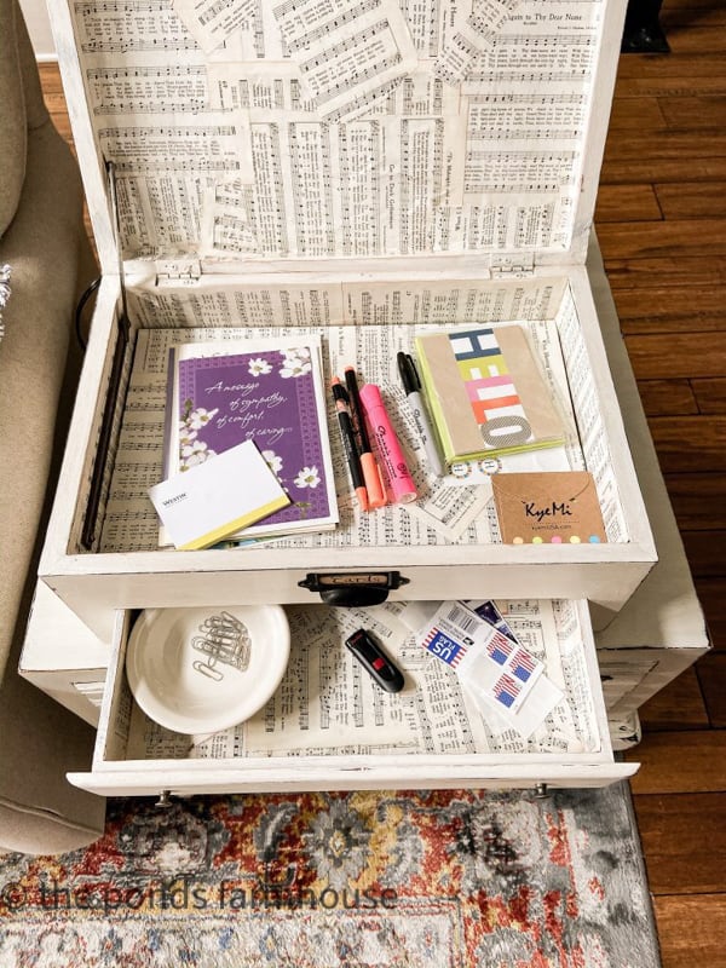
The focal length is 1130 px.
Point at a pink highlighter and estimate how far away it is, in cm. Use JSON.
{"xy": [387, 445], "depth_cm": 103.8}
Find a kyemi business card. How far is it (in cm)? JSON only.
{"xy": [548, 508], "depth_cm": 99.0}
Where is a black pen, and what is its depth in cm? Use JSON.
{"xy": [364, 445], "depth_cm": 103.8}
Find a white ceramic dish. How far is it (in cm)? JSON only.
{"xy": [207, 663], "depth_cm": 102.8}
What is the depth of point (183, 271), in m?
1.08
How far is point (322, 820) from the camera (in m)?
1.30
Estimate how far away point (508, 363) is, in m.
1.09
